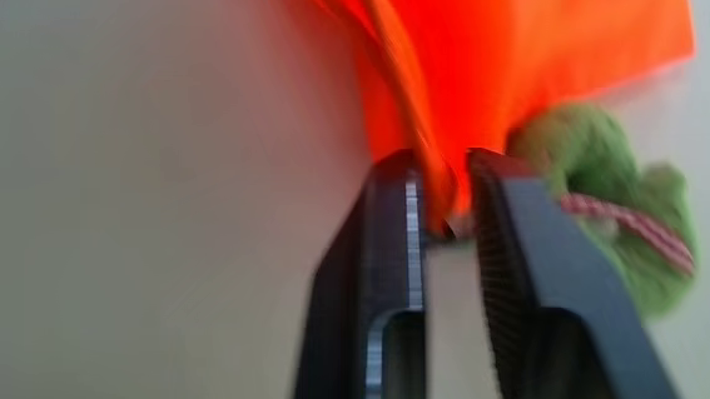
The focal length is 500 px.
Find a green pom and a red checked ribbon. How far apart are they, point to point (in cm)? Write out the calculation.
Green pom: pixel (574, 144), depth: about 13.8 cm
Red checked ribbon: pixel (660, 238), depth: about 13.5 cm
Difference in the image plane: about 3.4 cm
Depth difference = 13.8 - 13.5 = 0.3 cm
Distance = sqrt(difference in the image plane^2 + depth difference^2) = sqrt(3.4^2 + 0.3^2) = 3.4 cm
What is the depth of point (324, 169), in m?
0.144
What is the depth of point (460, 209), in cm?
10.7
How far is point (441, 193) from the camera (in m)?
0.096
